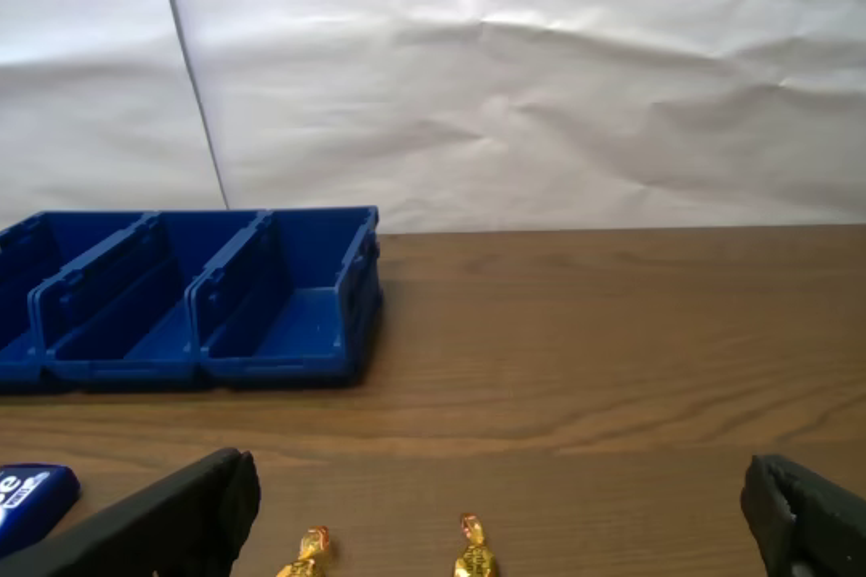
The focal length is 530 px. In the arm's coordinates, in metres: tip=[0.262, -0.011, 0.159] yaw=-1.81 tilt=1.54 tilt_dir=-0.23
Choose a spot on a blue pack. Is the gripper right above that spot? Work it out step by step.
Blue pack: pixel (28, 494)
Where the gripper would land: below the image
Error right in the image ≈ -0.250 m
Error up in the image ≈ 0.104 m
Image right, in the arm's axes = (cos(yaw), sin(yaw)) = (cos(-1.81), sin(-1.81)) = (-0.237, -0.972)
Image up, in the arm's axes = (-sin(yaw), cos(yaw)) = (0.972, -0.237)
Move = error right · image right + error up · image up = -0.250 · (-0.237, -0.972) + 0.104 · (0.972, -0.237) = (0.160, 0.218) m
Goal = tip + move = (0.262, -0.011) + (0.160, 0.218) = (0.422, 0.207) m
Distance to move = √(0.160² + 0.218²) = 0.270 m
Lined up (within 0.02 m)? 0.270 ≥ 0.02, so no
